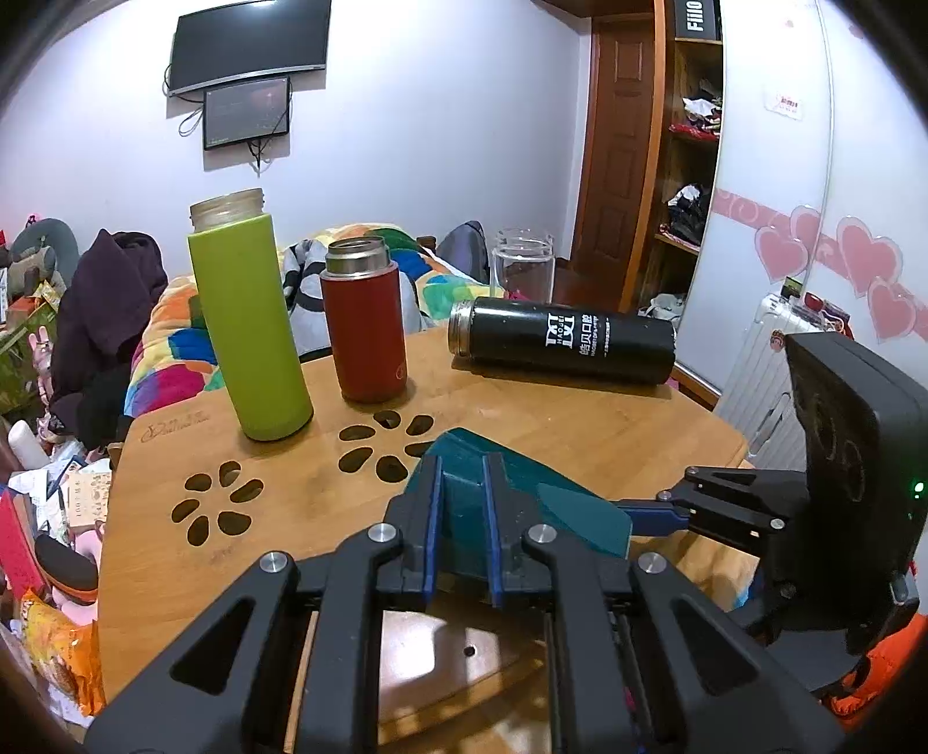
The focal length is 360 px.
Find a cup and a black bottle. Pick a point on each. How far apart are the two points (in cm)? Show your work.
Cup: at (523, 255), depth ≈ 33.3 cm
Black bottle: at (504, 331), depth ≈ 30.6 cm
Difference in the image plane ≈ 8.3 cm
Depth difference = 33.3 − 30.6 = 2.7 cm
Total distance = √(difference in the image plane² + depth difference²) = √(8.3² + 2.7²) = 8.7 cm
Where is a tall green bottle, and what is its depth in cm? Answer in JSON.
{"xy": [233, 252], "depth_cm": 17.5}
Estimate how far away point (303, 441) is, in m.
0.25
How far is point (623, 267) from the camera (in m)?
2.17
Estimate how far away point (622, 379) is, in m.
0.32
